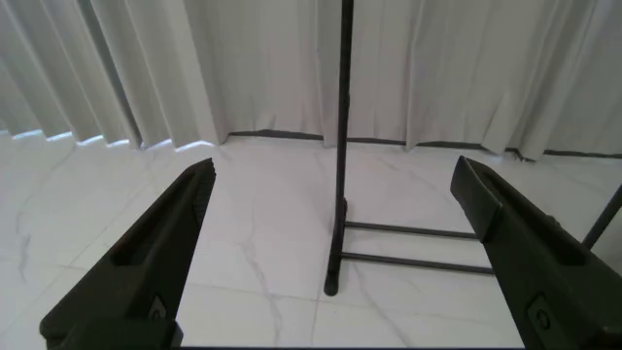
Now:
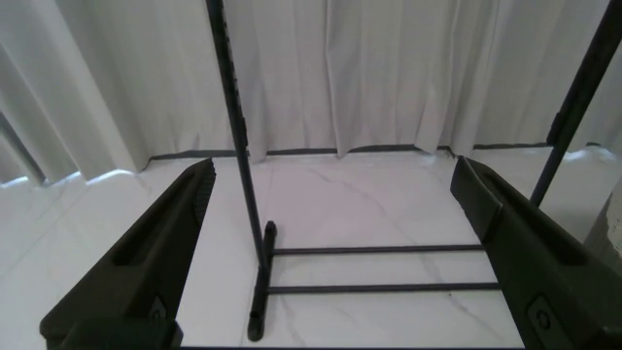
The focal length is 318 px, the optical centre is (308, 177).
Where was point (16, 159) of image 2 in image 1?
[123, 123]
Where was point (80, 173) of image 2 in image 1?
[171, 141]
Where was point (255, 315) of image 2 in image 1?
[332, 273]
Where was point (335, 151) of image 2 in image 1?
[404, 143]
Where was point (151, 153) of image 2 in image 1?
[230, 129]
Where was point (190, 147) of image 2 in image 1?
[266, 127]
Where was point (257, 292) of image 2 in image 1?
[332, 254]
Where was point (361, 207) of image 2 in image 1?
[426, 196]
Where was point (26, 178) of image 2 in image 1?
[128, 140]
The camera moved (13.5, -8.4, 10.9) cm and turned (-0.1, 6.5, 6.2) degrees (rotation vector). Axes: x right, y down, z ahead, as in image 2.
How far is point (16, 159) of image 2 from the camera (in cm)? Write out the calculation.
In image 1: (123, 123)
Lens distortion: small
Corrected for the turn = (123, 123) rotated by (0.1, -6.5, -6.2) degrees = (66, 142)
Parallax in x = 66 − 16 = 50 px
Pixels from centre = 66 − 308 = -242 px
Depth = (focal length × move right − pixels from centre × move ahead) / parallax = (318 × 13.5 − (-242) × 10.9) / 50 = (4293 − (-2637.8)) / 50 = 6930.8 / 50 = 138.6 cm
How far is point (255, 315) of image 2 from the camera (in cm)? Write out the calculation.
In image 1: (332, 273)
Lens distortion: small
Corrected for the turn = (332, 273) rotated by (0.1, -6.5, -6.2) degrees = (306, 271)
Parallax in x = 306 − 255 = 51 px
Pixels from centre = 306 − 308 = -2 px
Depth = (focal length × move right − pixels from centre × move ahead) / parallax = (318 × 13.5 − (-2) × 10.9) / 51 = (4293 − (-21.8)) / 51 = 4314.8 / 51 = 84.6 cm
